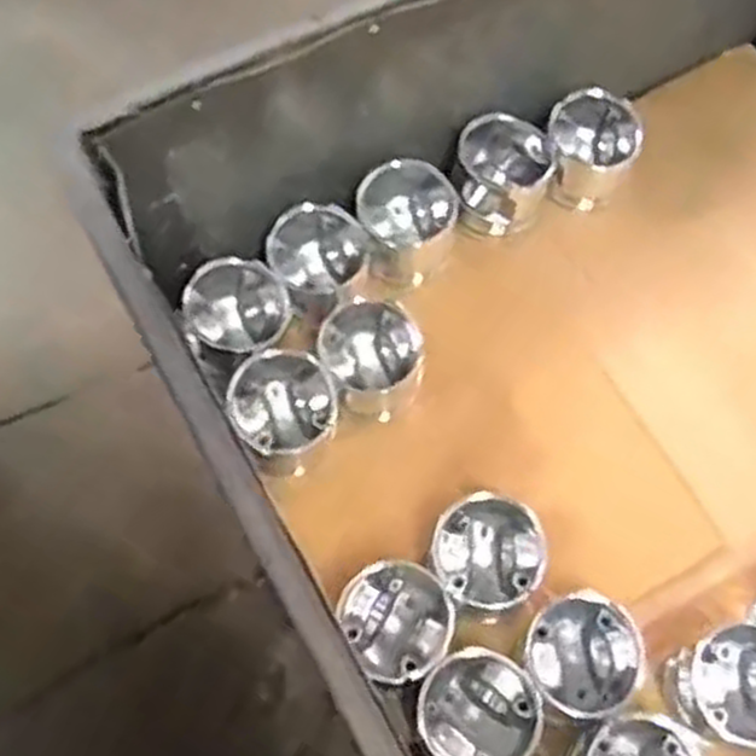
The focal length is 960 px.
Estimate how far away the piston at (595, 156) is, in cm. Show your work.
Endpoints: (589, 86), (588, 211)
Actual size ≈ 12.6 cm
Apparent size = √((589 - 588)² + (211 - 86)²) = 125 px
Depth = focal length · actual size / apparent size = 960 · 12.6 / 125 = 96.8 cm
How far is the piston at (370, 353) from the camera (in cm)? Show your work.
Endpoints: (379, 300), (379, 421)
Actual size ≈ 11.2 cm
Apparent size = 421 - 300 = 121 px
Depth = focal length · actual size / apparent size = 960 · 11.2 / 121 = 88.9 cm
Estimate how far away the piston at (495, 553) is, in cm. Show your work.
Endpoints: (488, 490), (488, 614)
Actual size ≈ 10.5 cm
Apparent size = 614 - 490 = 124 px
Depth = focal length · actual size / apparent size = 960 · 10.5 / 124 = 81.3 cm
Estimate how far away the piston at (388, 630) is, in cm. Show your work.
Endpoints: (396, 559), (396, 686)
Actual size ≈ 10.5 cm
Apparent size = 686 - 559 = 127 px
Depth = focal length · actual size / apparent size = 960 · 10.5 / 127 = 79.4 cm
